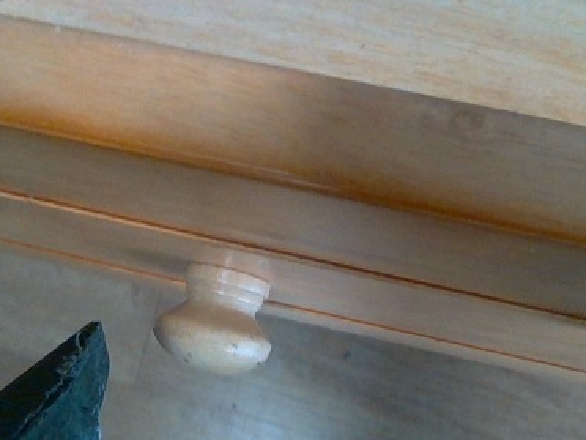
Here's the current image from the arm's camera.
| sensor-to-point at (375,30) distance (millimeters) | 169 |
| the round knob located at (215,322)–the open drawer located at (459,150) distance (millimeters) | 60 |
| dist the point at (314,369) to the point at (93,208) (millimeters) | 367 |
| the open drawer located at (459,150) depth (millimeters) | 72 |
